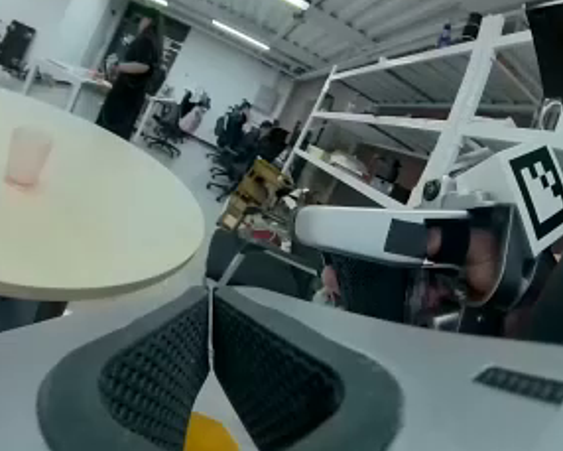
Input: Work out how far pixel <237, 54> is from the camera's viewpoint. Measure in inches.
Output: 181.2 inches
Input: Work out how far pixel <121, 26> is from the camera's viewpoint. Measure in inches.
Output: 157.4 inches
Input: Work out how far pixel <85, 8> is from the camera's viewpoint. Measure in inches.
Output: 134.7 inches
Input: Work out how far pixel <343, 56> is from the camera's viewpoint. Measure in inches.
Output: 183.8 inches
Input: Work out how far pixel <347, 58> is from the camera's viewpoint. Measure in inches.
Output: 184.3 inches
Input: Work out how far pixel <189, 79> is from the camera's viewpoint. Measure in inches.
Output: 182.9 inches
